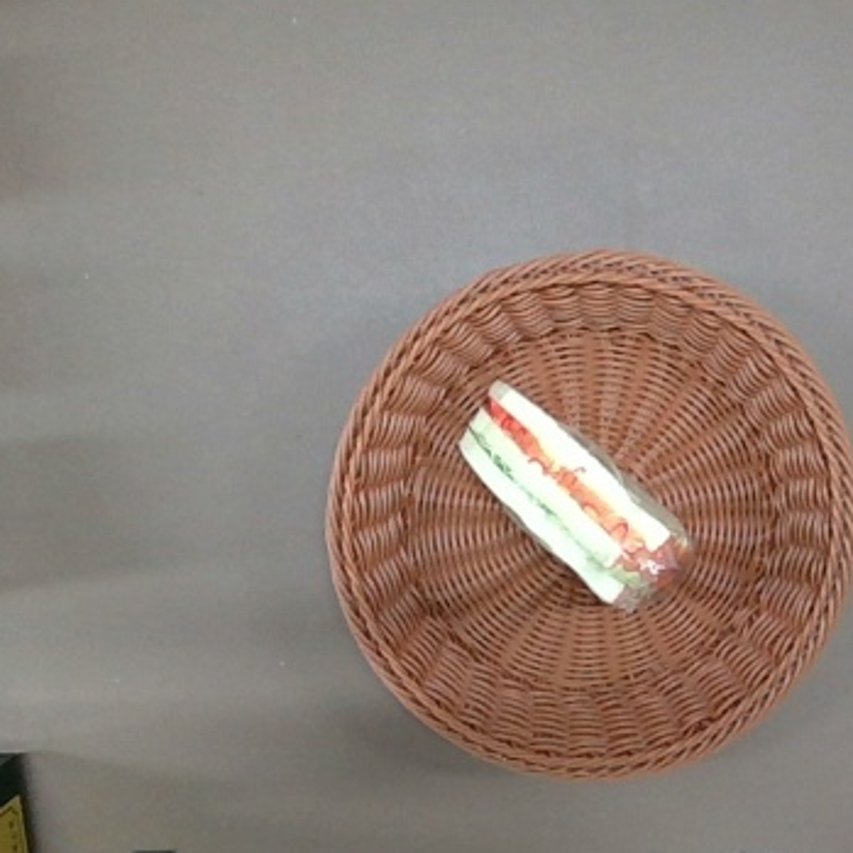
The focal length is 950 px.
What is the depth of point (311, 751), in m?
0.60
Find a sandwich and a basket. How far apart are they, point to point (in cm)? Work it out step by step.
Sandwich: pixel (575, 490), depth ~ 47.5 cm
Basket: pixel (727, 678), depth ~ 56.2 cm
Offset across the image ~ 14.0 cm
Depth offset = 56.2 - 47.5 = 8.7 cm
Total distance = sqrt(offset across the image**2 + depth offset**2) = sqrt(14.0**2 + 8.7**2) = 16.5 cm
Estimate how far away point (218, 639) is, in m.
0.59
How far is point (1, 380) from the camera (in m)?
0.56
